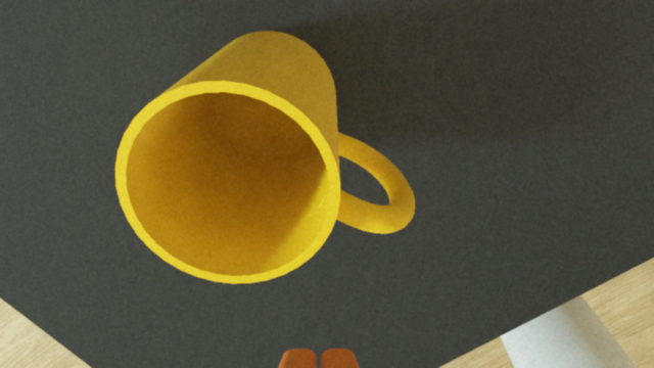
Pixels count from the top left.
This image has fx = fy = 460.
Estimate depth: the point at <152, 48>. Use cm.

The depth is 22.3 centimetres.

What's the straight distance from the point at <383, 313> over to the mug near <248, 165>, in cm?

13.4 centimetres or so.

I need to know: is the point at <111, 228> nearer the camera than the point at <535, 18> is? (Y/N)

N

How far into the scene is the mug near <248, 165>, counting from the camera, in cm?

22.8 centimetres or so.

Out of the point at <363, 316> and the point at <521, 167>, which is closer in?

It's the point at <521, 167>.

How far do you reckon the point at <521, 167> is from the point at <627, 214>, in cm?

Best guess: 7.1 centimetres.

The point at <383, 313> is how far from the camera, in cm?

Estimated at 29.1 centimetres.

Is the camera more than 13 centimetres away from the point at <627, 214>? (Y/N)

Y

